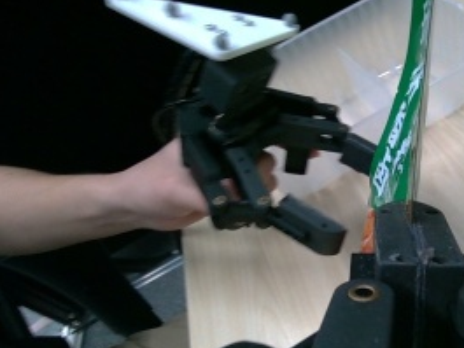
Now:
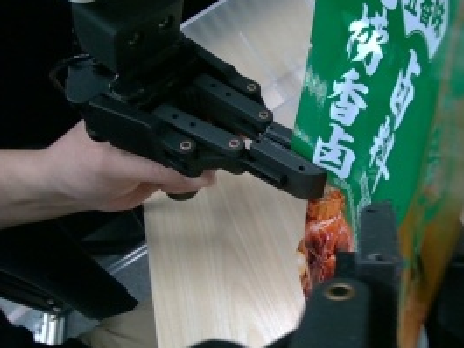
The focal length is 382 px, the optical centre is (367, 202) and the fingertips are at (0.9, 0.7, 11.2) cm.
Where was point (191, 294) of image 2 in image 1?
[224, 314]
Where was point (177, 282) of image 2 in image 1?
[211, 302]
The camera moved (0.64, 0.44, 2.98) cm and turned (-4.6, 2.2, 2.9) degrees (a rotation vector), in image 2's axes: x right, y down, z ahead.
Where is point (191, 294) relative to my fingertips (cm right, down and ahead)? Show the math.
Match in image 1: (224, 314)
Lens distortion: small
Without the rotation = (224, 314) rotated by (4.6, -2.2, -2.9) degrees = (215, 290)
Disparity in x = 215 − 191 = 24 px
Pixels from centre = 215 − 367 = -152 px
Depth = (focal length × move right − pixels from centre × move ahead) / disparity = (382 × 0.64 − (-152) × 2.98) / 24 = (244.48 − (-452.96)) / 24 = 697.44 / 24 = 29.1 cm
Right of the camera = (x − centre x) × depth / focal length = (191 − 367) × 29.1 / 382 = -13.4 cm
Down from the camera = (y − centre y) × depth / focal length = (294 − 202) × 29.1 / 382 = 7.0 cm
From the fingertips = (right, down, depth) − fingertips = (-13.4, 7.0, 29.1) − (0.9, 0.7, 11.2) = (-14.3, 6.3, 17.9) cm
Between the fingers? no
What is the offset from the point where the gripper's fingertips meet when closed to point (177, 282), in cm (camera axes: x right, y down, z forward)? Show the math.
Match in image 1: (211, 302)
Lens distortion: small
Without the rotation = (211, 302) rotated by (4.6, -2.2, -2.9) degrees = (201, 279)
Disparity in x = 201 − 177 = 24 px
Pixels from centre = 201 − 367 = -166 px
Depth = (focal length × move right − pixels from centre × move ahead) / disparity = (382 × 0.64 − (-166) × 2.98) / 24 = (244.48 − (-494.68)) / 24 = 739.16 / 24 = 30.8 cm
Right of the camera = (x − centre x) × depth / focal length = (177 − 367) × 30.8 / 382 = -15.3 cm
Down from the camera = (y − centre y) × depth / focal length = (282 − 202) × 30.8 / 382 = 6.5 cm
From the fingertips = (right, down, depth) − fingertips = (-15.3, 6.5, 30.8) − (0.9, 0.7, 11.2) = (-16.2, 5.8, 19.6) cm
Between the fingers? no
